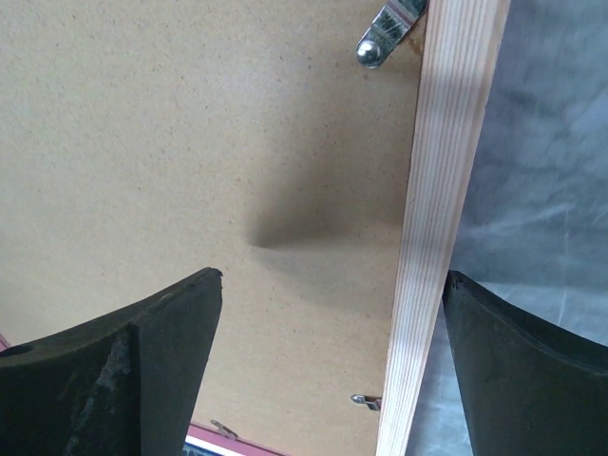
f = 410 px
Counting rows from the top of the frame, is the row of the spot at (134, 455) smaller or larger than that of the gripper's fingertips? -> larger
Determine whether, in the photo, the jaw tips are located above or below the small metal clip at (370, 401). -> above
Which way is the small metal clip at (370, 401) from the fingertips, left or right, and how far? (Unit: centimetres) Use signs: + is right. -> 1.9
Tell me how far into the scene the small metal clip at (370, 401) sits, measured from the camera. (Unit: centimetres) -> 22.4
